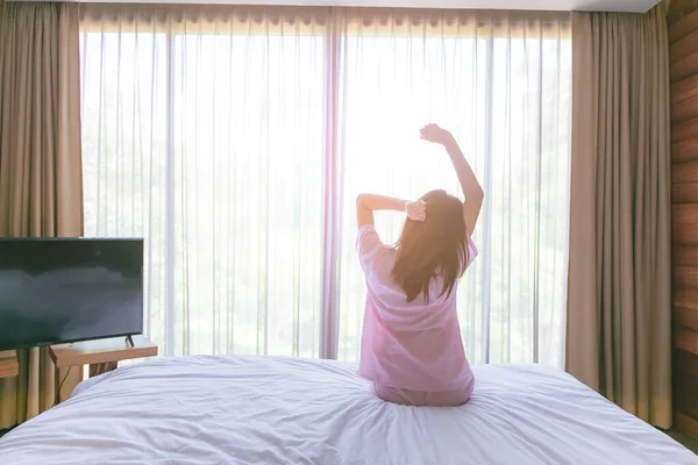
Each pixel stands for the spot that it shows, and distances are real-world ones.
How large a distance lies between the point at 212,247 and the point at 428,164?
4.57 feet

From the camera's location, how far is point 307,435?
42.6 inches

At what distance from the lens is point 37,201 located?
264 centimetres

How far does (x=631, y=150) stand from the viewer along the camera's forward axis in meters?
2.80

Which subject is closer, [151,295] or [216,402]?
[216,402]

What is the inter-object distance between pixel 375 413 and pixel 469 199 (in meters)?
0.77

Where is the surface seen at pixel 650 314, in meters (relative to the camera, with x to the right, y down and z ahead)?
(1.83, 0.50, 2.82)

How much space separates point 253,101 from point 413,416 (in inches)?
85.0

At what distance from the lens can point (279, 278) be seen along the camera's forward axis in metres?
2.80

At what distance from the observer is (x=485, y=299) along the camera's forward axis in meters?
2.82

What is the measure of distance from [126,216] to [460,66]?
7.25 ft

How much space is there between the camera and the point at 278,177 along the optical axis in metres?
2.79

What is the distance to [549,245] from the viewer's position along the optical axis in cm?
287

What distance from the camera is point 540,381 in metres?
1.51

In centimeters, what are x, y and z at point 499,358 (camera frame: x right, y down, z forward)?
(92, 77, 283)

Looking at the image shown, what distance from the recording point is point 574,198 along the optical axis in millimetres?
2779

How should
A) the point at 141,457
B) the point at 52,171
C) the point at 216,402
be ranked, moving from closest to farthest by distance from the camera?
the point at 141,457, the point at 216,402, the point at 52,171

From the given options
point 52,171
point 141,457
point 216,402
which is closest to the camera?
point 141,457

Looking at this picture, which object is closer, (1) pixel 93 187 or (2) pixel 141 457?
(2) pixel 141 457

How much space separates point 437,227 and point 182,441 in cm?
88

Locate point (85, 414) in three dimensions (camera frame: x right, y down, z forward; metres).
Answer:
(-0.67, 0.46, 1.18)

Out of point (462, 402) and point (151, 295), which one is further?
point (151, 295)

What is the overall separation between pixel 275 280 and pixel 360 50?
1.48 m
